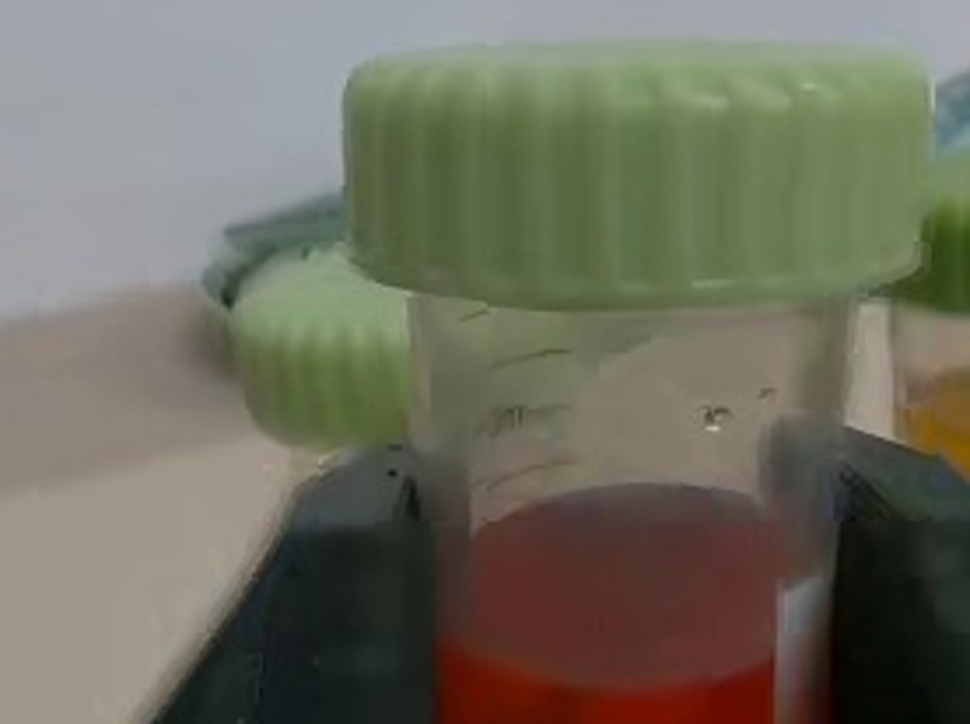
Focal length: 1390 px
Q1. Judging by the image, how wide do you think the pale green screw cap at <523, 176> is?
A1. 0.6 inches

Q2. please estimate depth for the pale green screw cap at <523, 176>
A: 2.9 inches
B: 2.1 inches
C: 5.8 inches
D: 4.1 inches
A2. A

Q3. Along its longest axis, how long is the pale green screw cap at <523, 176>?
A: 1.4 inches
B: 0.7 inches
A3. A

